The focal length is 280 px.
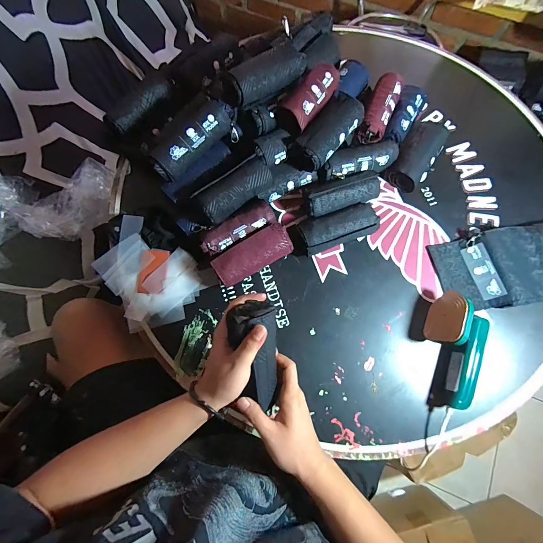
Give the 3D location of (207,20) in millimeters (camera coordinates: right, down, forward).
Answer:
(-292, -1155, 1300)

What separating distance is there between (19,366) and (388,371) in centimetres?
96.4

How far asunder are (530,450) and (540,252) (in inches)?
34.81

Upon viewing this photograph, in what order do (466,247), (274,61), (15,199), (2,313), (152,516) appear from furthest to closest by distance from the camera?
(2,313) → (15,199) → (466,247) → (274,61) → (152,516)

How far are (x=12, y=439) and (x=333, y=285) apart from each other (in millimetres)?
1027

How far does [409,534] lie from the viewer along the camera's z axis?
712 millimetres

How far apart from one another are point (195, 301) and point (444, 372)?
46.4 centimetres

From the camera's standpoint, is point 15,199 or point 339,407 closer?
point 339,407

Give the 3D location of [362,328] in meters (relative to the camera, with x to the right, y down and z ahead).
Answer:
(0.169, 0.106, 0.525)

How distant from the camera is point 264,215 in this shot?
1.749 feet

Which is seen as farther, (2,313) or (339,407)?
(2,313)

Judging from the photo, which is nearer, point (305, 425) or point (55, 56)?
point (305, 425)

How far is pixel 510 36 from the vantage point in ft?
3.11

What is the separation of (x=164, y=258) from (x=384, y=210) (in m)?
0.46

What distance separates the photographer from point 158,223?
1.815ft

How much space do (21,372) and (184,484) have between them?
0.76 metres

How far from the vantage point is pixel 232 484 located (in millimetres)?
328

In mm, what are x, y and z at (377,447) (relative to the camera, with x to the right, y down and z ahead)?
(177, 294, 474)

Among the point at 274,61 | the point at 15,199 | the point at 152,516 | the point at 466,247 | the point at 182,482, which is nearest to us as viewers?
the point at 152,516

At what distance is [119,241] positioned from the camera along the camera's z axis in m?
0.56

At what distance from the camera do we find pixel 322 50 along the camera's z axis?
58.5cm

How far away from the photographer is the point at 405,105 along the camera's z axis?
59.4 cm

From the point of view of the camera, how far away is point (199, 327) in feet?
1.74
